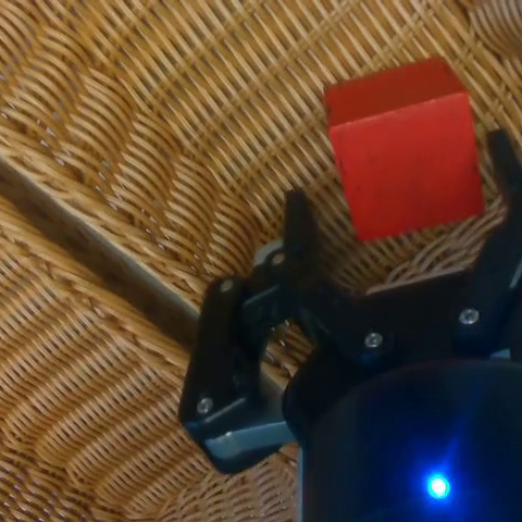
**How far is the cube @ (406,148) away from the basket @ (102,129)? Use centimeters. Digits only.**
12.2

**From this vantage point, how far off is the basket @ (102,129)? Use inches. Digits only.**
10.5

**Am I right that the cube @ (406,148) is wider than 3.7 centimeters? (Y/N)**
Y

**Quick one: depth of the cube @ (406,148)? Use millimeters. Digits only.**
235

